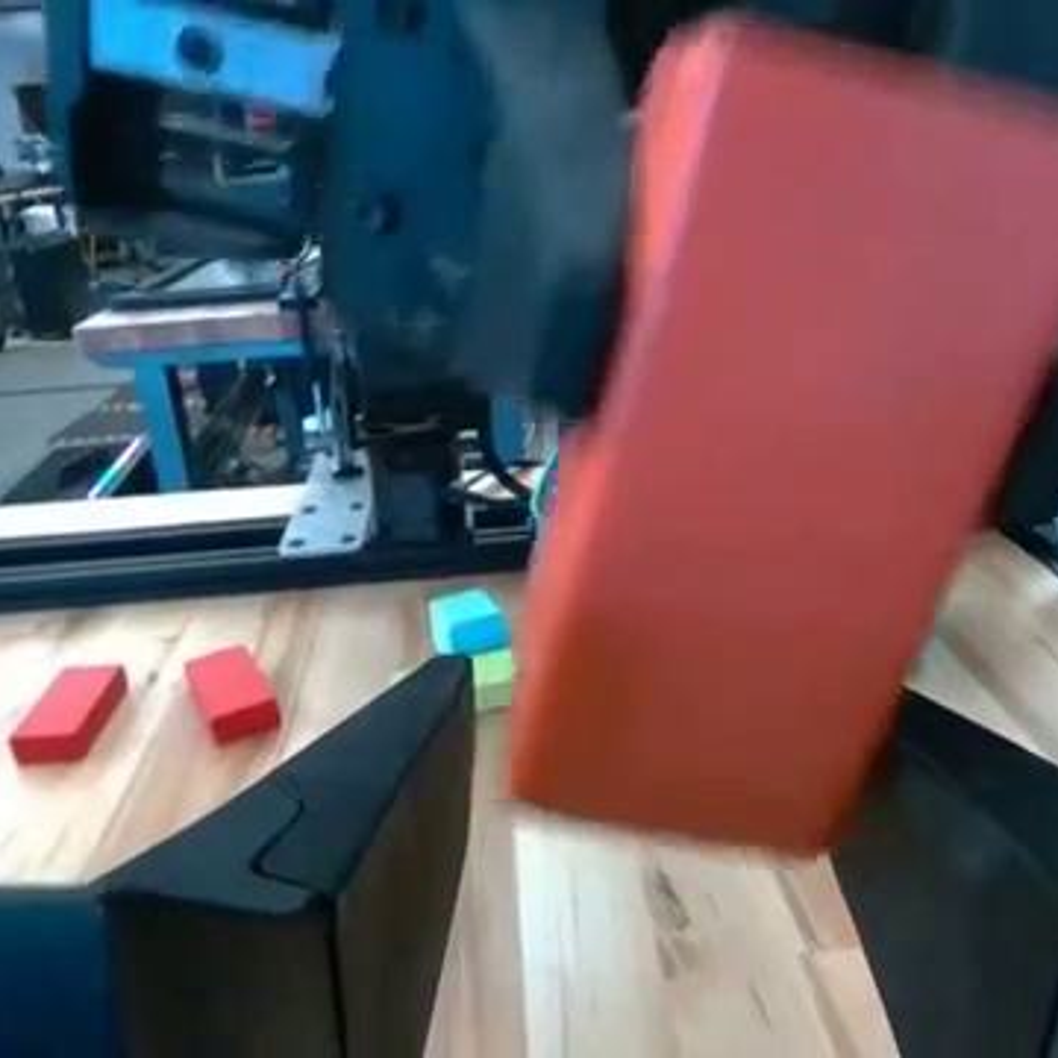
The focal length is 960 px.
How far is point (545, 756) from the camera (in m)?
0.09
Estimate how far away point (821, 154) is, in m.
0.07
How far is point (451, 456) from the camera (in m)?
0.57
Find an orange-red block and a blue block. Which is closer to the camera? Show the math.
Orange-red block: pixel (51, 739), depth ≈ 41.8 cm
Blue block: pixel (462, 615), depth ≈ 47.1 cm
Depths: 41.8 < 47.1
Closer to the camera: orange-red block
